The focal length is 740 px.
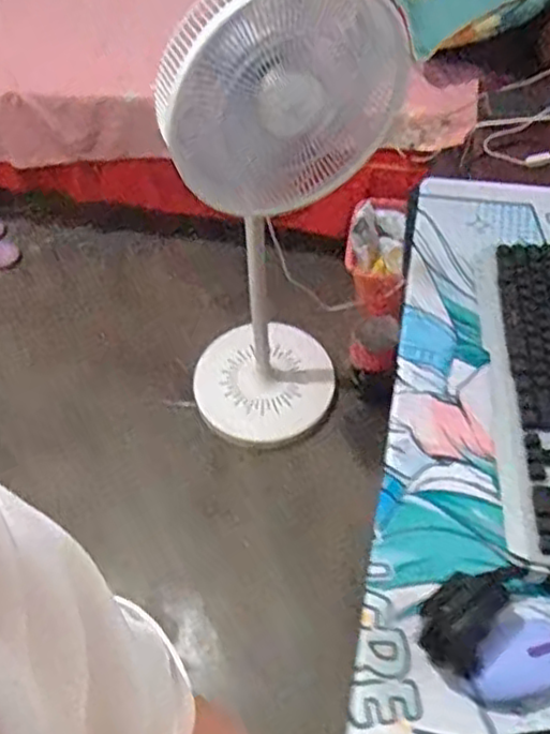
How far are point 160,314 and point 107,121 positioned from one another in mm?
505

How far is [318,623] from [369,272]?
2.542ft

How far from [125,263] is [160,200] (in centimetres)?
19.7

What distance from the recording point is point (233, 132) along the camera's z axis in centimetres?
110.1

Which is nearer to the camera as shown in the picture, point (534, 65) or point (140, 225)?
point (534, 65)

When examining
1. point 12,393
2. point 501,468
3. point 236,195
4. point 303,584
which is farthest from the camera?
point 12,393

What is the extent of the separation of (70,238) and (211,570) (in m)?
1.00

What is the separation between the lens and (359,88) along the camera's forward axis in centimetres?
108.3

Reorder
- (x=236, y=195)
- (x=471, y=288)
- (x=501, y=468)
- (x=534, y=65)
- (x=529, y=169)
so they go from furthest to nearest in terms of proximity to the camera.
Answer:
(x=534, y=65), (x=529, y=169), (x=236, y=195), (x=471, y=288), (x=501, y=468)

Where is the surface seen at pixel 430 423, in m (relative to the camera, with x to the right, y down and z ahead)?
(0.186, 0.068, 0.901)

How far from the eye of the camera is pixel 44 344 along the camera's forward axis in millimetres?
2046

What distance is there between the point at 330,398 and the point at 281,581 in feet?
1.39

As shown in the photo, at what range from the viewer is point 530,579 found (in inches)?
30.13

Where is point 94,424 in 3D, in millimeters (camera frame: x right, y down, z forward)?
(-467, 149, 1909)

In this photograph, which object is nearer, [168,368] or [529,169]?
[529,169]

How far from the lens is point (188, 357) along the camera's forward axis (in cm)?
189.1

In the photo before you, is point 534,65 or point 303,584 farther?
point 303,584

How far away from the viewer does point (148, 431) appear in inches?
73.62

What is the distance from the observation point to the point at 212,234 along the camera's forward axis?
6.291ft

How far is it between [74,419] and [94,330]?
0.25 meters

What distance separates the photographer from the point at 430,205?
1099 millimetres

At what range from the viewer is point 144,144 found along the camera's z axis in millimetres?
1847

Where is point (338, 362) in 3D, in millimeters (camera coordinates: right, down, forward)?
(145, -11, 1723)
